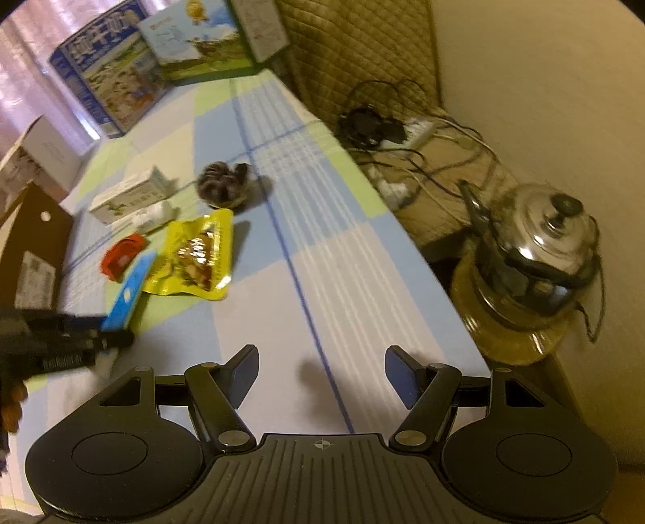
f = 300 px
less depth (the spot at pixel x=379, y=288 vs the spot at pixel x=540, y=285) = the spot at pixel x=379, y=288
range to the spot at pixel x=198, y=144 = 37.4 cm
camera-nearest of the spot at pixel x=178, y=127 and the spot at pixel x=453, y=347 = the spot at pixel x=453, y=347
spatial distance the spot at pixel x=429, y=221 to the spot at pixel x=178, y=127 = 51.7 cm
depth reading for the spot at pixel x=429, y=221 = 59.5 cm
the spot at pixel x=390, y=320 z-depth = 20.0 cm
